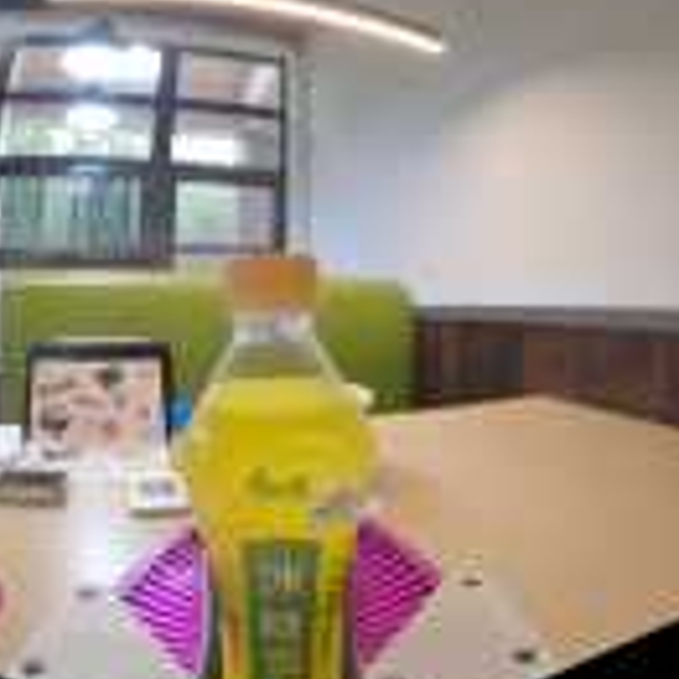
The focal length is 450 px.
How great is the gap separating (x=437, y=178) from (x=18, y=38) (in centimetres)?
309.1

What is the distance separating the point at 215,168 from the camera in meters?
2.983

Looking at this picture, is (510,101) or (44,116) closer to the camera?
(510,101)

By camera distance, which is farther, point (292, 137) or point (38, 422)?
point (292, 137)

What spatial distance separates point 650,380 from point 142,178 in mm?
3047

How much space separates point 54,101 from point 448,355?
295.4cm

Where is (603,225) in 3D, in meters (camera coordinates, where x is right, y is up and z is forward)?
(0.768, 0.318, 1.101)

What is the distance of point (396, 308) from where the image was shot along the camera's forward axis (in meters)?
1.550

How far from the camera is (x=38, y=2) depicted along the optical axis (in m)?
1.863

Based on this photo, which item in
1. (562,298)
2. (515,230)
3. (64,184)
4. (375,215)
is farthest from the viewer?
(64,184)

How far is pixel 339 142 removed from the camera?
2575 millimetres

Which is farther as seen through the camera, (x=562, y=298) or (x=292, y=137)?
(x=292, y=137)

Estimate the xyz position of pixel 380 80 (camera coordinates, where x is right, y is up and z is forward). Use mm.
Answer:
(259, 1354, 2099)

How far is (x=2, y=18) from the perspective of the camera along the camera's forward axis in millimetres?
1799

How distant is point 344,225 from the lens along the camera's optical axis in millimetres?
2558

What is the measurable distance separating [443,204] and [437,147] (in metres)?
0.252

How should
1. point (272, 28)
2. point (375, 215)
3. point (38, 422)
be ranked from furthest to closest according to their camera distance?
1. point (272, 28)
2. point (375, 215)
3. point (38, 422)

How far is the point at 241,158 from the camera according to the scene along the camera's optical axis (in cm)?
309.6

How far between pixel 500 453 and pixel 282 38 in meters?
3.383

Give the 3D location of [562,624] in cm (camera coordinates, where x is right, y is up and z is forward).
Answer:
(15.9, -18.8, 22.9)

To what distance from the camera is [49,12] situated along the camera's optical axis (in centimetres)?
196.2

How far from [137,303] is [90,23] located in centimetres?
261.3

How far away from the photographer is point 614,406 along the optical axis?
87.5 centimetres
